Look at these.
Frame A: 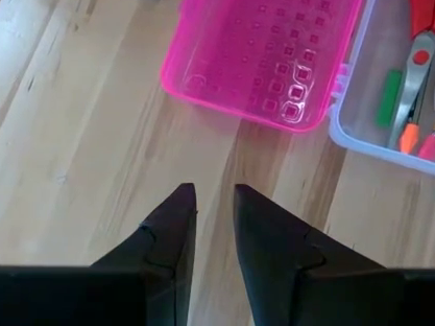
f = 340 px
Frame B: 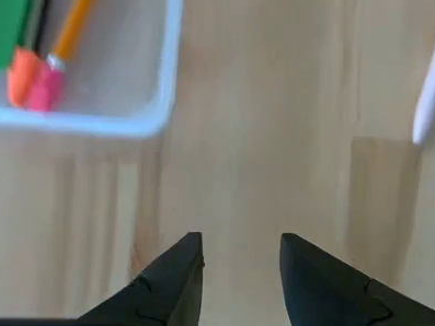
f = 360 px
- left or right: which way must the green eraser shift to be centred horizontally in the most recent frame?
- right
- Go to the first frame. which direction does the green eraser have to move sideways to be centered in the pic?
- left
